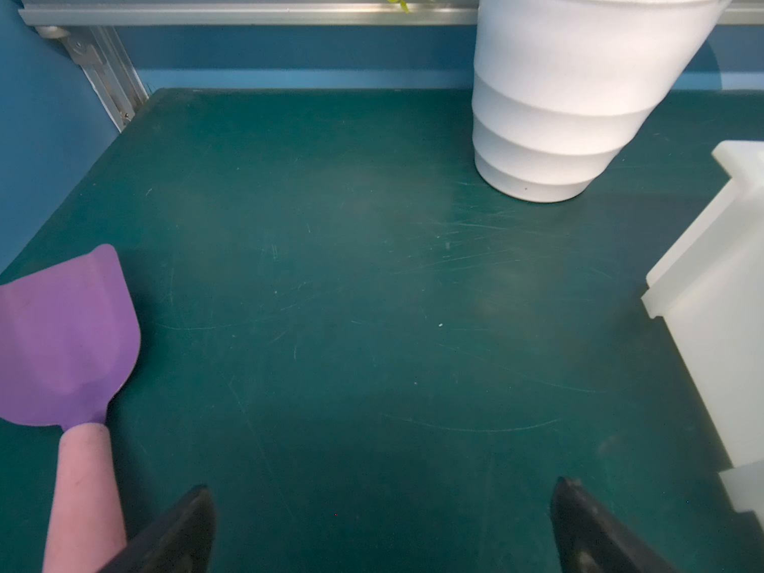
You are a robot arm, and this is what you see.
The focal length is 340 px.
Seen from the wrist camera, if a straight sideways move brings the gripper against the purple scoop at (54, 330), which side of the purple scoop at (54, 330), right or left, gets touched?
right
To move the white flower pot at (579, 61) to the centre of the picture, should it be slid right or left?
left
